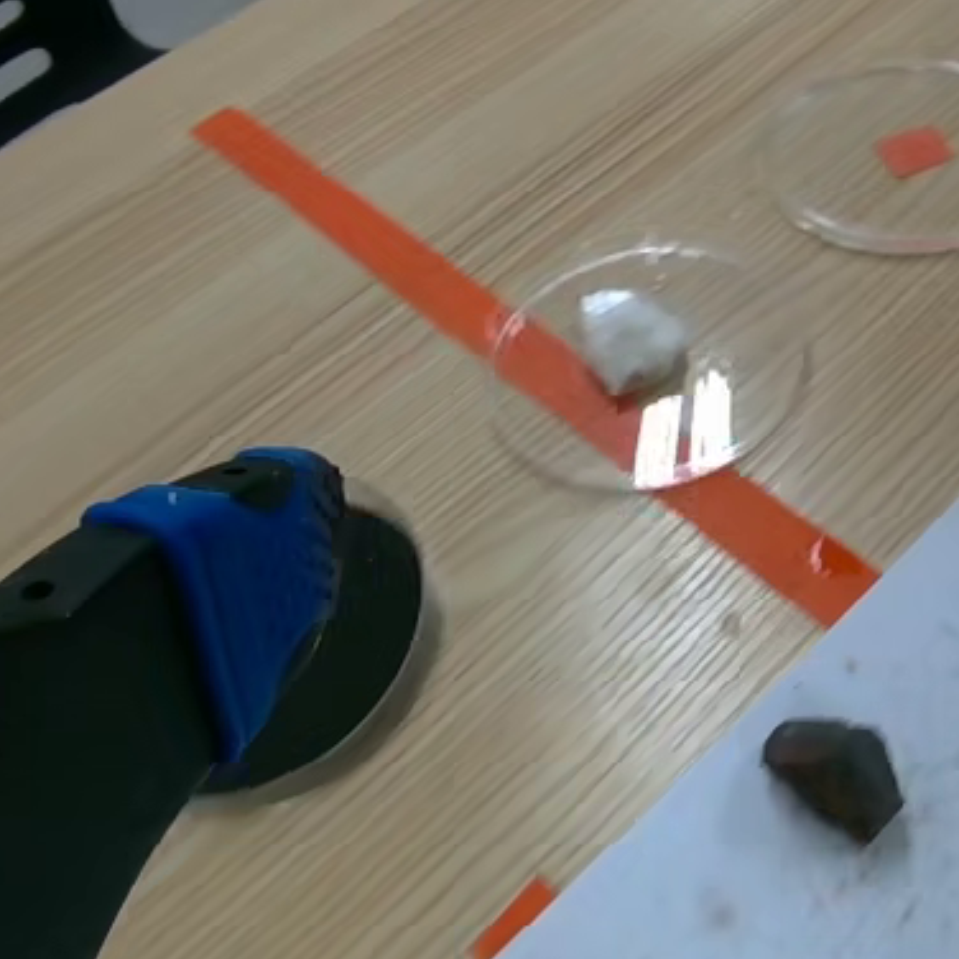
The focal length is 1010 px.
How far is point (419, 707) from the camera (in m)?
0.23
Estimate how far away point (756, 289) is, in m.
0.30
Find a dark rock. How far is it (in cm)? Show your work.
Pixel: (830, 758)
Edge pixels: (791, 722), (894, 818)
Apparent size = √((894 - 791)² + (818 - 722)²) = 141 px
Physical size ≈ 2.7 cm
Distance from the camera = focal length · physical size / apparent size = 1010 · 2.7 / 141 = 19.3 cm
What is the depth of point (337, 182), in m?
0.36
